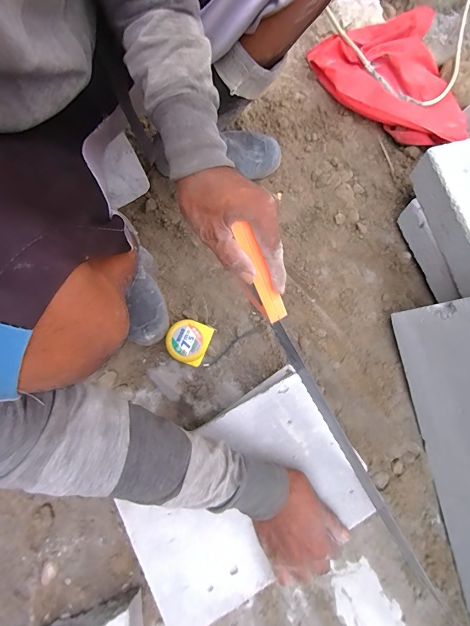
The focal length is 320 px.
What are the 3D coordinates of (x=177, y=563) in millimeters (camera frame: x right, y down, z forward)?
(-70, 307, 391)

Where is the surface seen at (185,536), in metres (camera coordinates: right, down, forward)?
(-0.062, 0.279, 0.399)

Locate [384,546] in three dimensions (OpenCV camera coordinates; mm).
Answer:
(248, 388, 531)

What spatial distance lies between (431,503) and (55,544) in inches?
25.05

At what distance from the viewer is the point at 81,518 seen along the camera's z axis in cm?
52.6

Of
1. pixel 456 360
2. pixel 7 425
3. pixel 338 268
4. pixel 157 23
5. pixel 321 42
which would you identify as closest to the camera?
pixel 7 425

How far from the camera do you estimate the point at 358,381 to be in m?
0.592

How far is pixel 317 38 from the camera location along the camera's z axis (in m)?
0.704

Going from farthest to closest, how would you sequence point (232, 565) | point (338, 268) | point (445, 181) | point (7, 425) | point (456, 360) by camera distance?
point (338, 268)
point (445, 181)
point (456, 360)
point (232, 565)
point (7, 425)

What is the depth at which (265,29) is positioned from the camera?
0.382 m

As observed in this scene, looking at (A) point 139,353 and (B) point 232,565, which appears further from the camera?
(A) point 139,353

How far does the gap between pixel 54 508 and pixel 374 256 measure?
742 millimetres

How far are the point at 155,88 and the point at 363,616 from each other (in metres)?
0.752

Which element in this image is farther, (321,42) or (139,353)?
(321,42)

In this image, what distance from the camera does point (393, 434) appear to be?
1.853 feet

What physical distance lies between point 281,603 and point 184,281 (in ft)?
1.825

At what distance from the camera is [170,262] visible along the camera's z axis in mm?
604

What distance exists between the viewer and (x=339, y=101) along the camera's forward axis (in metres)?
0.697

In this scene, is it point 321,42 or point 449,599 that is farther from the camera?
point 321,42

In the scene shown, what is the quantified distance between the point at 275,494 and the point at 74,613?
0.429m

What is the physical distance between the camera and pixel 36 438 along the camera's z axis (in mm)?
238

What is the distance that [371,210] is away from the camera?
0.686 meters

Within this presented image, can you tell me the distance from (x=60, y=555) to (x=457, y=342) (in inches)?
27.70
